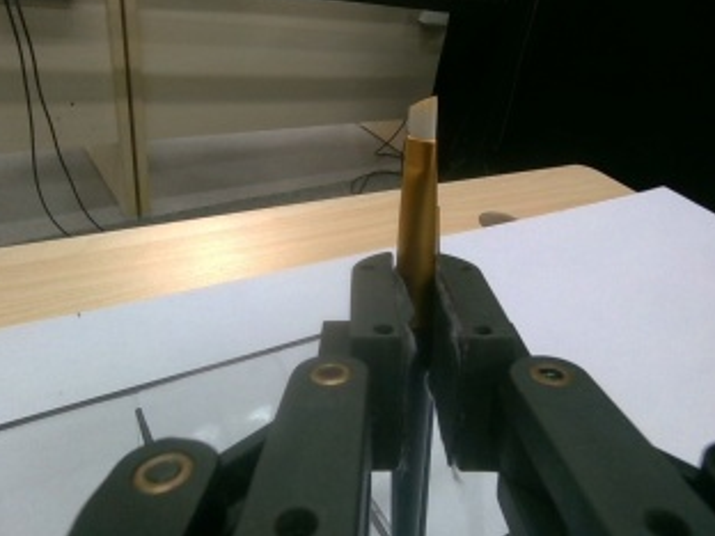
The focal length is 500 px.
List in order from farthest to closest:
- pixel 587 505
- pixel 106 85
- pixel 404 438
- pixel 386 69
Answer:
1. pixel 386 69
2. pixel 106 85
3. pixel 404 438
4. pixel 587 505

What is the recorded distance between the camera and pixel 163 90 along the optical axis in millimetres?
1314

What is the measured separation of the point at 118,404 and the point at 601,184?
581 millimetres

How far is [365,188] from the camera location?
1951 mm

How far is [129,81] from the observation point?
48.47 inches

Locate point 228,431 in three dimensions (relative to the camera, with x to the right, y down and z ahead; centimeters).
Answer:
(-5.6, 7.0, 21.4)

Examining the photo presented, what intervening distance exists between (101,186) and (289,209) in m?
1.29

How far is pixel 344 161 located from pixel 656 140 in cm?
114.5

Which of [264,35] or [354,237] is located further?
[264,35]

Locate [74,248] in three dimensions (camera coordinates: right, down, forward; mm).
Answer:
(-181, -13, 318)

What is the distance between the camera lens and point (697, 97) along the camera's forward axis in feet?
3.67

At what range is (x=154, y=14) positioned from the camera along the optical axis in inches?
47.22

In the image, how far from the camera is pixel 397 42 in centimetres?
171.4

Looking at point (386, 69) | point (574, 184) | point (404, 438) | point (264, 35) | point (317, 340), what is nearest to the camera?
point (404, 438)

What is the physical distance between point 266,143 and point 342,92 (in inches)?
14.97

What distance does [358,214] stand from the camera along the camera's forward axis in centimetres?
42.6

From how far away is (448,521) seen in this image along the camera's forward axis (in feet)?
0.65

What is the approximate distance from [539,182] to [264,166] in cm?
138.8

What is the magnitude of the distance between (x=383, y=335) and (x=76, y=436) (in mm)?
175

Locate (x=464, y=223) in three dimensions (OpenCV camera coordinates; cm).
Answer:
(9.7, -4.1, 45.0)

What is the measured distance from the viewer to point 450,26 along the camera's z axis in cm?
126.8

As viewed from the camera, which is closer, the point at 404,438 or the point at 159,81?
the point at 404,438

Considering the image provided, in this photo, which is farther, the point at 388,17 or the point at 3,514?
the point at 388,17
